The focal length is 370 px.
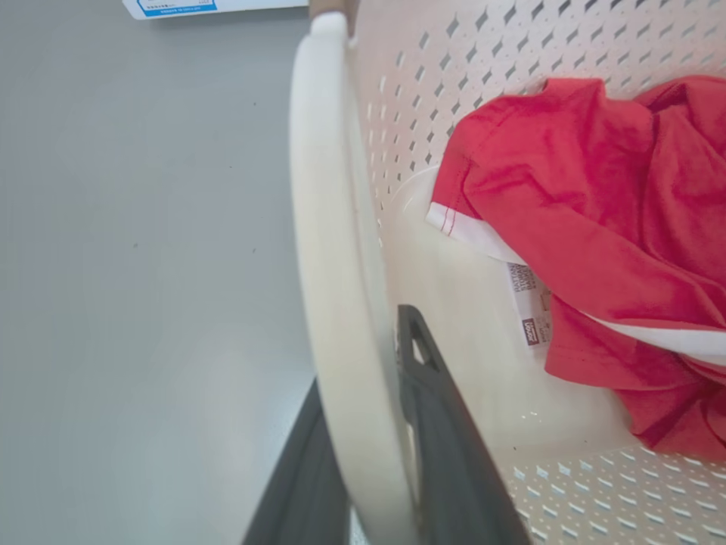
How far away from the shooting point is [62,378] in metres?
0.230

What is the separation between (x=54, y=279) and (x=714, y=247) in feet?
1.194

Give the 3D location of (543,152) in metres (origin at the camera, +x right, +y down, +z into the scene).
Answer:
(0.096, -0.064, 0.190)

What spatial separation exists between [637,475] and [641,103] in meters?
0.189

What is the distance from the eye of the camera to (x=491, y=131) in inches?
7.56

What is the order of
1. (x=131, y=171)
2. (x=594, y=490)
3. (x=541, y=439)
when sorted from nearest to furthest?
(x=594, y=490) < (x=541, y=439) < (x=131, y=171)

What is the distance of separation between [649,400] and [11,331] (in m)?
0.368

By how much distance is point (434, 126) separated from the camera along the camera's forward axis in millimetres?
190

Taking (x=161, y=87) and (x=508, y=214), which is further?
(x=161, y=87)

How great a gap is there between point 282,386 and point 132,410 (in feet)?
0.291

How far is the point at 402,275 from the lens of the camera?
21.4 centimetres

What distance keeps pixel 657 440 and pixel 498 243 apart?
0.131 meters

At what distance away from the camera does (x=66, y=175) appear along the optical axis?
251 millimetres

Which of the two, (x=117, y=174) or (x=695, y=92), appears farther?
(x=117, y=174)

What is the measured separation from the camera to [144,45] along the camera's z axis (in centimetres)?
25.8

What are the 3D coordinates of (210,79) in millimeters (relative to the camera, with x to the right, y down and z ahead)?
(-105, -133, 256)

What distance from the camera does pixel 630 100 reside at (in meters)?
0.191

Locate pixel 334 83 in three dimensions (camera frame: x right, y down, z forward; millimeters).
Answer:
(-5, -32, 61)

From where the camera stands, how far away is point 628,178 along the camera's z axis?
18.3 cm

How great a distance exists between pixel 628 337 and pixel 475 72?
144 mm

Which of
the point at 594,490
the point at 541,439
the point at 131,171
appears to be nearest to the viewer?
the point at 594,490

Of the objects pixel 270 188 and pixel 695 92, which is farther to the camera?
pixel 270 188

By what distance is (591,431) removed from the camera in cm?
19.8
